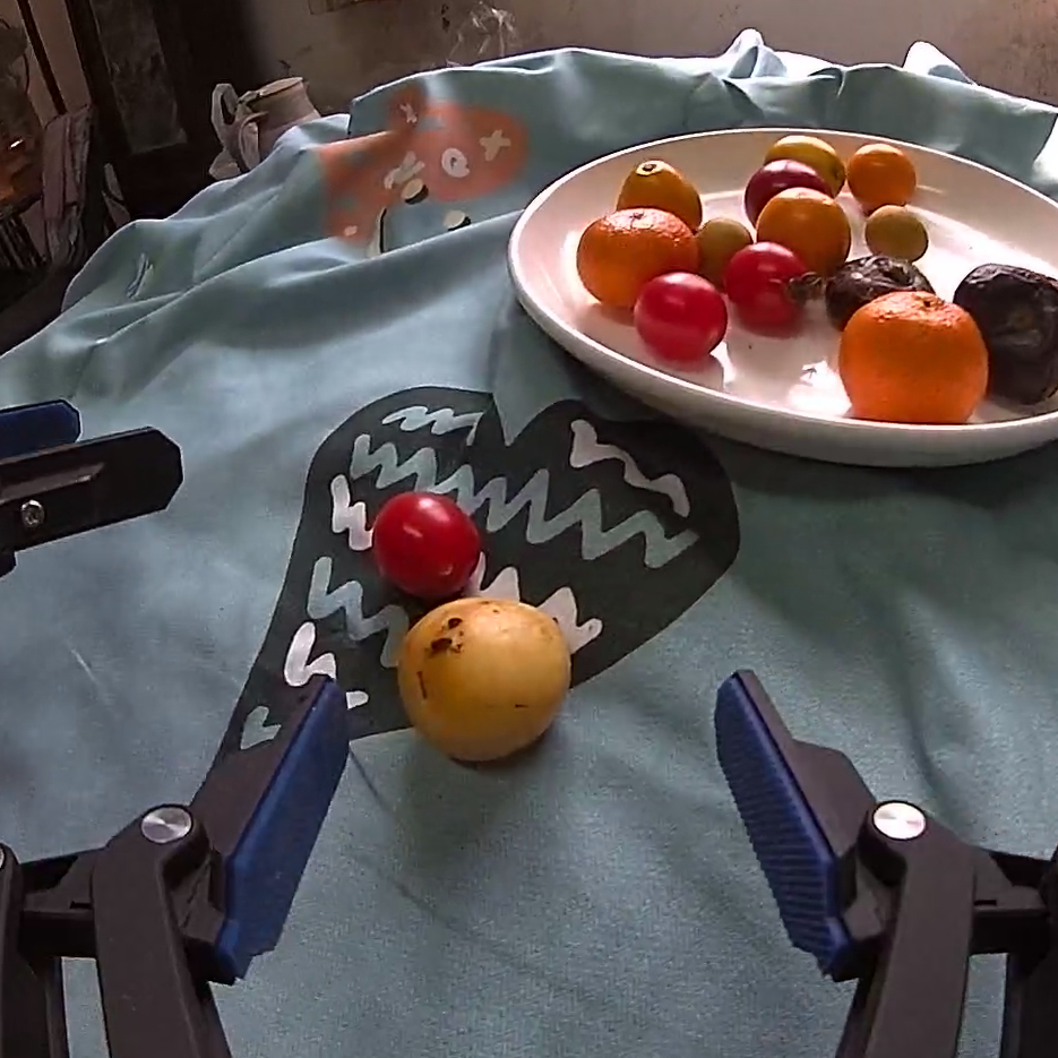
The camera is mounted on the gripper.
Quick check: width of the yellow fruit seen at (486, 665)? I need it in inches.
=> 1.5 inches wide.
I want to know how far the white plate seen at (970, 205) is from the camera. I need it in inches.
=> Roughly 10.5 inches.
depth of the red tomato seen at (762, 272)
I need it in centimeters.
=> About 22.1 centimeters from the camera.
